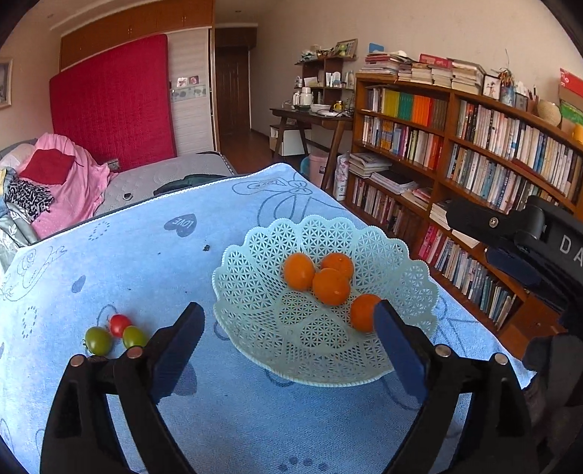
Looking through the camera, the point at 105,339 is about 16.8 centimeters away.
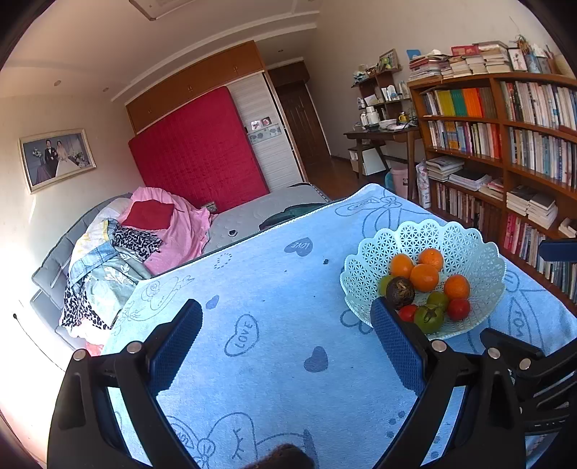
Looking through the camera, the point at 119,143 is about 239.7 centimeters away.
